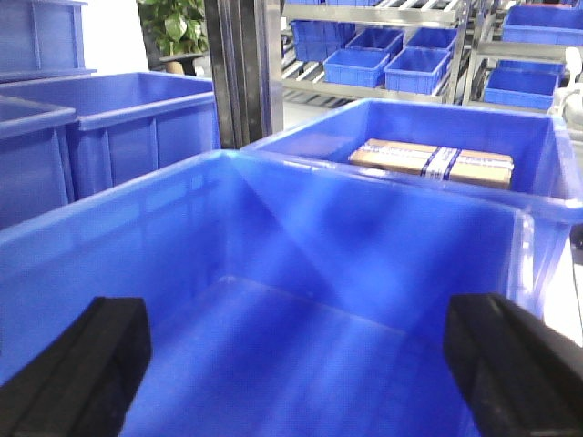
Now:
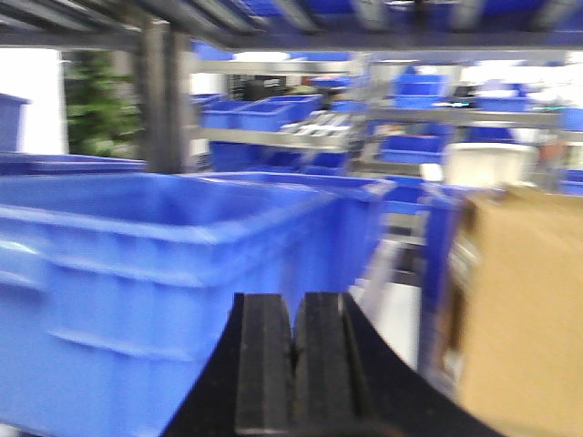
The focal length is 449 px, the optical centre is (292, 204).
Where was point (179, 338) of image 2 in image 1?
out of view
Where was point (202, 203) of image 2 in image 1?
[296, 200]
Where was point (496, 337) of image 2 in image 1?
out of view
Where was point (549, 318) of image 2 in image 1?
out of view
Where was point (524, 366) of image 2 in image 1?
out of view
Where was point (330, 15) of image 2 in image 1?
out of view
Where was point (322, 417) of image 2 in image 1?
on the gripper
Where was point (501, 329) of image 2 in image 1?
out of view
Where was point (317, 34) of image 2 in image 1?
out of view
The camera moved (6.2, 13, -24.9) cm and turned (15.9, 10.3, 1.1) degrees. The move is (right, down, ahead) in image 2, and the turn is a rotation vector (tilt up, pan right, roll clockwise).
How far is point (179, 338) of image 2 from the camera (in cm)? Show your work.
Match in image 1: out of view, so can't triangulate
Depth ≈ 27.4 cm
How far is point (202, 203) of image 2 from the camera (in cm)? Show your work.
Match in image 1: (296, 200)
Lens distortion: small
With the camera's turn undone = (296, 200) rotated by (-15.9, -10.3, -1.1) degrees = (214, 330)
Shift in y = 330 − 203 = 127 px
Pixels from centre = 330 − 204 = 126 px
Depth = (focal length × move down − pixels from centre × move ahead) / shift = (449 × 13 − 126 × (-24.9)) / 127 = (5837 − (-3137.4)) / 127 = 8974.4 / 127 = 70.7 cm
